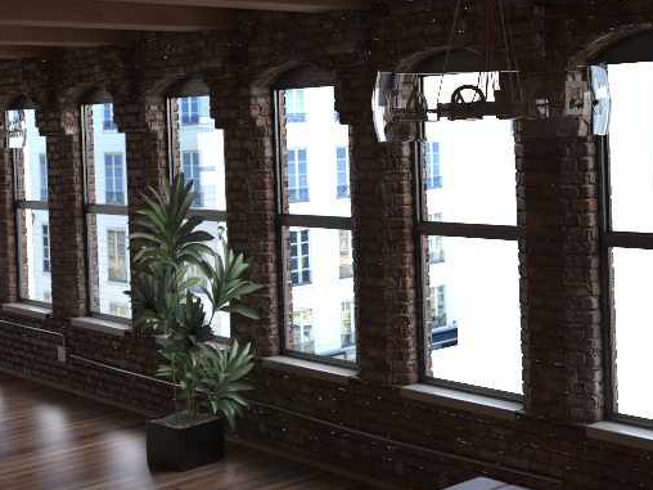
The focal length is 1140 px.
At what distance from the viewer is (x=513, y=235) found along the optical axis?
6.79 meters

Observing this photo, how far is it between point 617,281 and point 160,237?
3.21 meters

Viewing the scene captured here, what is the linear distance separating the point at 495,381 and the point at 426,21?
88.4 inches

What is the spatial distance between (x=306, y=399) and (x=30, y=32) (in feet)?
11.7

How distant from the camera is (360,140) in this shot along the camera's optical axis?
7.50m

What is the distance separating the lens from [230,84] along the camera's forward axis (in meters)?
8.37

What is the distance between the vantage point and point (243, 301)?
8671 mm

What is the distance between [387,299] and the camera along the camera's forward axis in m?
7.47

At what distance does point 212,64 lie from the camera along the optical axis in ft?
27.4

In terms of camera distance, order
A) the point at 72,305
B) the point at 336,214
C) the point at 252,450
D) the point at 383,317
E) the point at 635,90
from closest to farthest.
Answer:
the point at 635,90 → the point at 383,317 → the point at 336,214 → the point at 252,450 → the point at 72,305

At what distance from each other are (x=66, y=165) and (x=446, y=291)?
189 inches

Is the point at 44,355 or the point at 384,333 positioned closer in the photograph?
the point at 384,333

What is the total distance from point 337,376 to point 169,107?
2.98 meters

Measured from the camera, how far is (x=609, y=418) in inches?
251

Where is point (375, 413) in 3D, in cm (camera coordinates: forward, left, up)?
(764, -33, -110)

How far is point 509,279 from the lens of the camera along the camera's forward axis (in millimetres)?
6862

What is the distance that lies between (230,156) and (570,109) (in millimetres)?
5360

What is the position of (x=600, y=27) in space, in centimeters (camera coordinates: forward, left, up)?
(591, -145, 115)

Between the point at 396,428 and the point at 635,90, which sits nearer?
the point at 635,90

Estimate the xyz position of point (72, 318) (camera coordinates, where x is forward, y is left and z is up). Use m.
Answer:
(10.82, 2.36, -0.67)

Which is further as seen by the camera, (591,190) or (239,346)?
(239,346)

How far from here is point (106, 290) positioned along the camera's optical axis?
10592mm

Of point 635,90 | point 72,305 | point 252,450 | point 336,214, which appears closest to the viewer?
point 635,90
